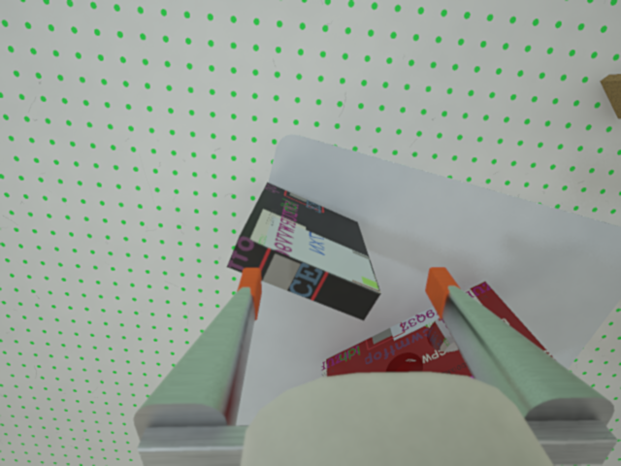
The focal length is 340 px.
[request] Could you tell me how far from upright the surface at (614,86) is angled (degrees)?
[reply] 0°
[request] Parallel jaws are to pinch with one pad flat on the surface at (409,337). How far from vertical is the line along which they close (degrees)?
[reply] 90°
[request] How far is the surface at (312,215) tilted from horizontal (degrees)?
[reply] 90°
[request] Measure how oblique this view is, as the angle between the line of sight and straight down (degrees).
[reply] 23°
